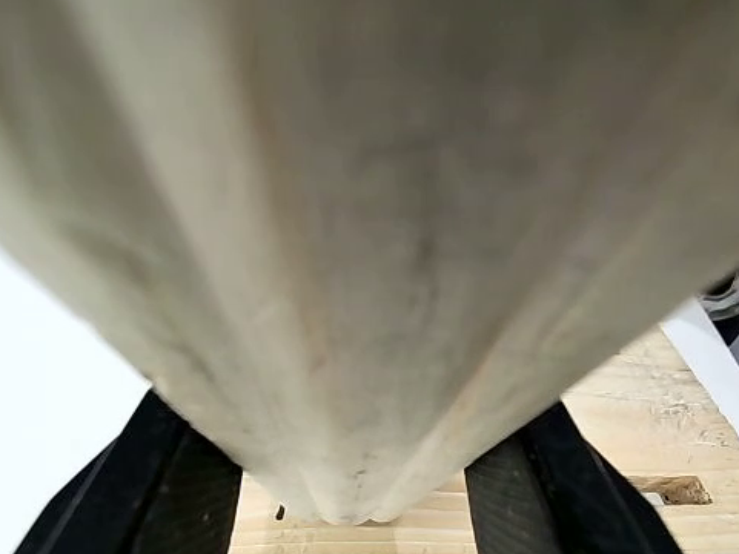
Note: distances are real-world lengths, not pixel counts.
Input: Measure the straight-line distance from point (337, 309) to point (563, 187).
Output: 2.2 cm
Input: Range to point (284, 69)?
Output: 3.1 cm
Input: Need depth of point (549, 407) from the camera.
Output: 6.6 cm
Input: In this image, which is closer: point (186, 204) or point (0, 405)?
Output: point (186, 204)
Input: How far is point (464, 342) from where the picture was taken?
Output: 4.9 cm
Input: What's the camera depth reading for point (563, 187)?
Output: 3.6 cm
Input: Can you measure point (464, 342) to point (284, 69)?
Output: 3.1 cm
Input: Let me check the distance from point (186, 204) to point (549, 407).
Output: 5.5 cm
